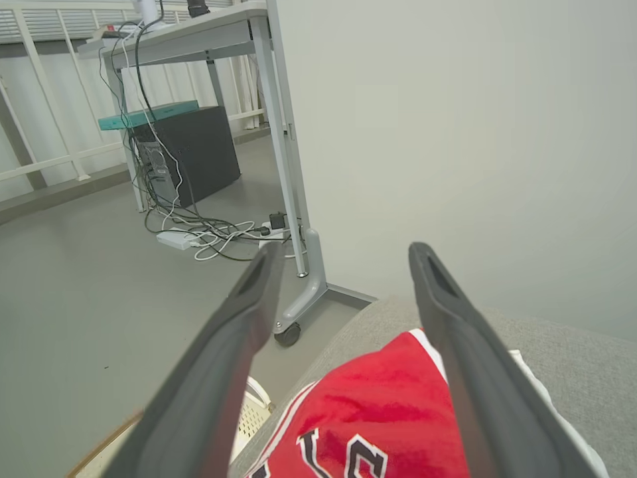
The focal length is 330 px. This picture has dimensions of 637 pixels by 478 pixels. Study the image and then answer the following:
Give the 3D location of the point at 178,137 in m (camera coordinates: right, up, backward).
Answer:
(-0.669, 0.495, -1.643)

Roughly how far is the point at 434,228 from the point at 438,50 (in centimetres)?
32.0

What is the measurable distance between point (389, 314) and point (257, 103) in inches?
124.44

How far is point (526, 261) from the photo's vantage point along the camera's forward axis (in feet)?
1.835

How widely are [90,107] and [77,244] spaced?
1.068m

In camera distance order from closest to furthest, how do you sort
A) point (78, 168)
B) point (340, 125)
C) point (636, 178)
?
point (636, 178) < point (340, 125) < point (78, 168)

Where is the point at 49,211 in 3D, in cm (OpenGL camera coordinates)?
(-163.9, 17.1, -213.5)

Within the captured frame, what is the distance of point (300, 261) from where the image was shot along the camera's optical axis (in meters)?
1.087

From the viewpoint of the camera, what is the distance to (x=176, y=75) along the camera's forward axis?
100.23 inches

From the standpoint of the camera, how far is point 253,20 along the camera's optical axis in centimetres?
74.1

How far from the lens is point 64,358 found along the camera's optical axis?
955 millimetres

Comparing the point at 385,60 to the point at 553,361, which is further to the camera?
the point at 385,60

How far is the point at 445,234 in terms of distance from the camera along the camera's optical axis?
0.634 m

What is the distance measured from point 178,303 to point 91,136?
1759 mm

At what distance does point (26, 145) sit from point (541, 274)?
8.365 ft

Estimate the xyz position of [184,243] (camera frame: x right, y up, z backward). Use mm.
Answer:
(-541, -19, -1400)

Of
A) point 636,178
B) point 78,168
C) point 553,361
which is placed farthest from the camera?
point 78,168

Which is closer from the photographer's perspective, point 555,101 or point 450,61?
point 555,101

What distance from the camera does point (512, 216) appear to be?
21.21 inches

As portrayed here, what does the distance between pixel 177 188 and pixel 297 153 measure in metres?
1.105

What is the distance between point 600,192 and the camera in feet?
1.452

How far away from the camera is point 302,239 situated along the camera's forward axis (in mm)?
1170

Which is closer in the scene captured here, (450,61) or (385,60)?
(450,61)
